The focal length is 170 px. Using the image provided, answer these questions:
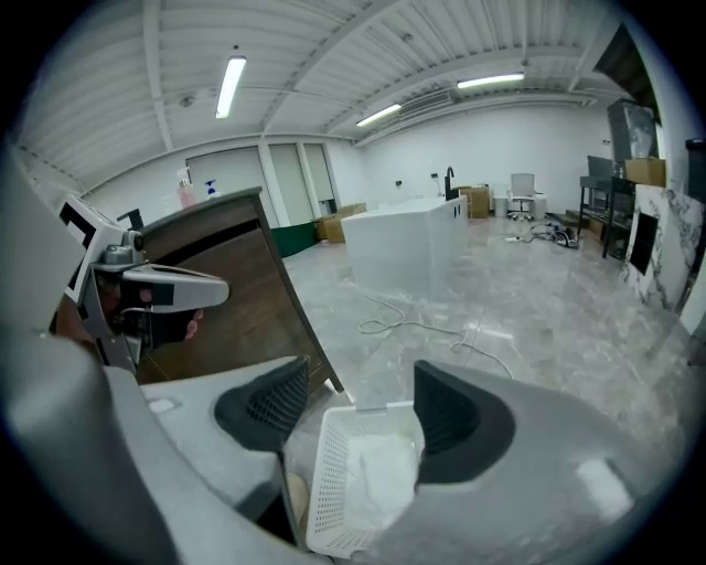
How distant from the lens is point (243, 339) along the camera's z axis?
13.61 inches

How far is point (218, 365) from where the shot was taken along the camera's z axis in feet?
0.999

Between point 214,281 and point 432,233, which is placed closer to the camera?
point 214,281

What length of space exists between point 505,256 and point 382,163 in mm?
4766

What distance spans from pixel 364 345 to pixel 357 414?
46.7 centimetres

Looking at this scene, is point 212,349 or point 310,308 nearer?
point 212,349

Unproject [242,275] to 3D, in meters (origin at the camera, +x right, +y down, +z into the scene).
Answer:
(-0.258, -0.005, 0.331)

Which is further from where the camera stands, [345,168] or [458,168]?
[345,168]

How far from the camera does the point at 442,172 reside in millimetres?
3684

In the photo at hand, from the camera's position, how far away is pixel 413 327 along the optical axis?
87.9 cm

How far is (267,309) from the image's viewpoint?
38.3 centimetres

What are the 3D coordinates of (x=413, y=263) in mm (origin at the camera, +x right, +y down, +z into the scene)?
(346, -91, 1016)

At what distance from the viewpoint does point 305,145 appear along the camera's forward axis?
3681mm

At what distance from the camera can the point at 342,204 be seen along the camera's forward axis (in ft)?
15.372

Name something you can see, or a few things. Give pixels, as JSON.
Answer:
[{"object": "basket", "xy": [342, 486]}, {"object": "white towel", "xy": [380, 473]}]

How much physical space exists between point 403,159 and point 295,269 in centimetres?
437.3

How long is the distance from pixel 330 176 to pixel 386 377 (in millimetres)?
5099

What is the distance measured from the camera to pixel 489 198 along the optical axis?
3.119 meters
